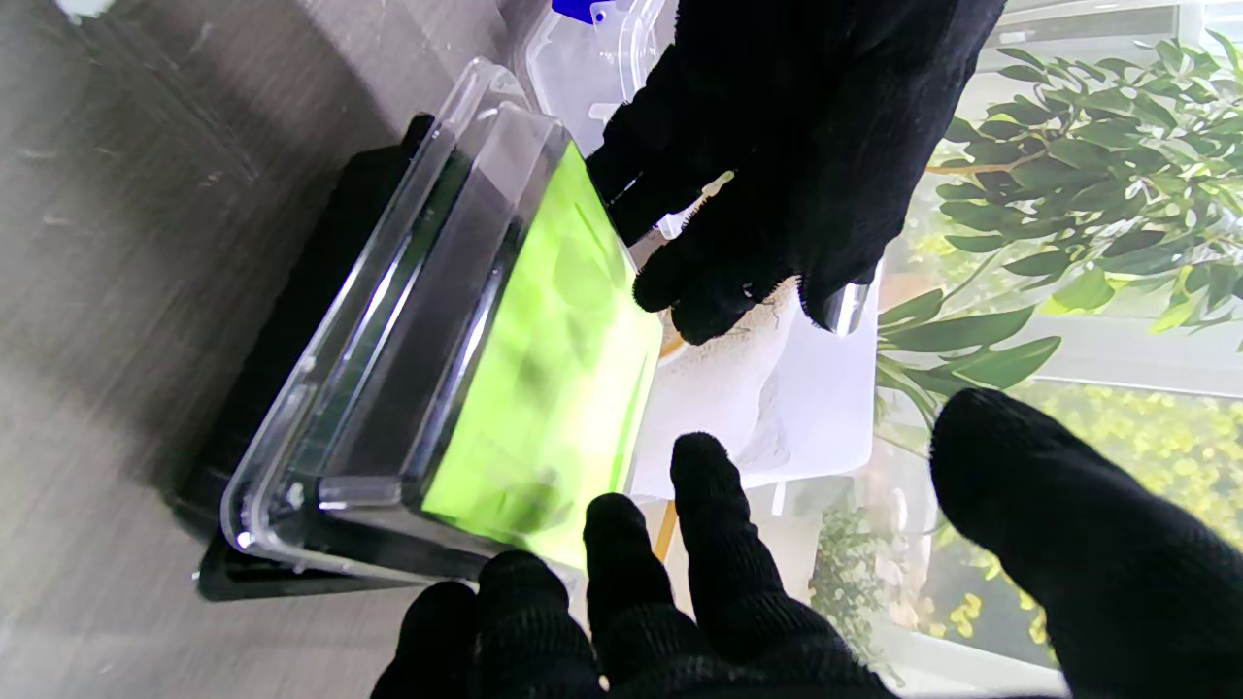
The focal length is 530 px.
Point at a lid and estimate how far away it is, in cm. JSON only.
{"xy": [442, 443], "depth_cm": 11.9}
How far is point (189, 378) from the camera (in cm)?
15.0
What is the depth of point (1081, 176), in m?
0.427
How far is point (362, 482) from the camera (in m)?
0.109
